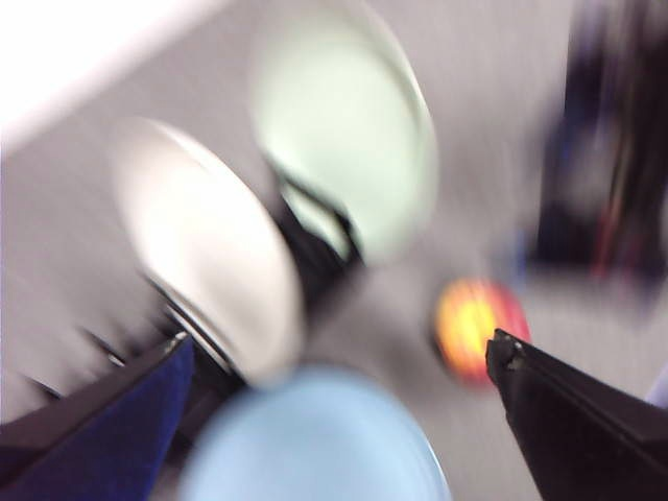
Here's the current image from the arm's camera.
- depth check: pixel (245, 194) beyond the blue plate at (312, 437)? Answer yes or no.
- no
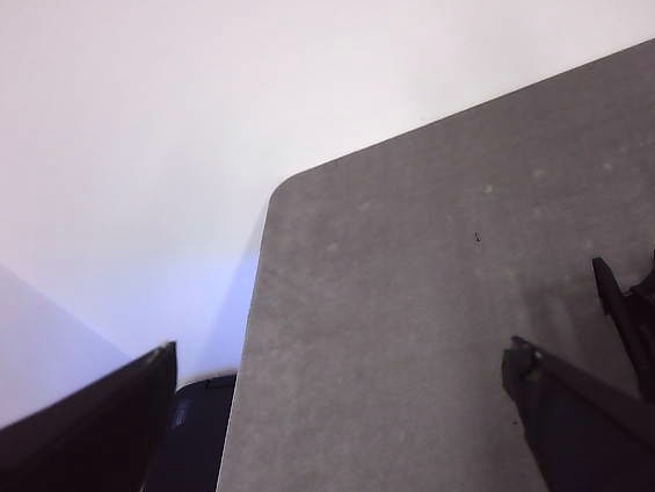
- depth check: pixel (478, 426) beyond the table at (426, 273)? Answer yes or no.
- no
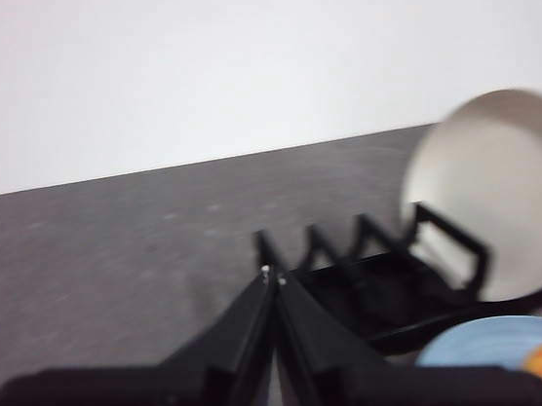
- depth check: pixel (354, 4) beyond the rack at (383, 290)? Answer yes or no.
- yes
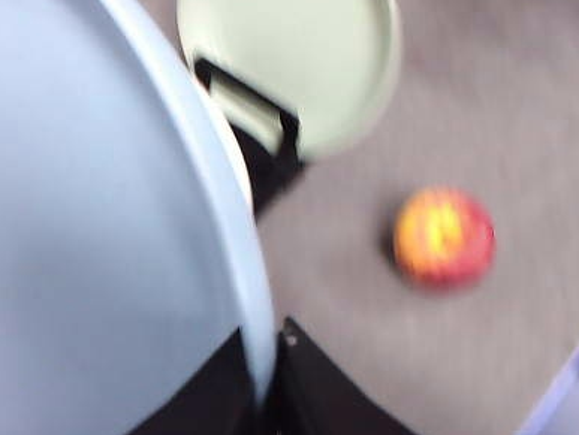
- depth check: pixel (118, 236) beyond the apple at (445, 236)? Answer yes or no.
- no
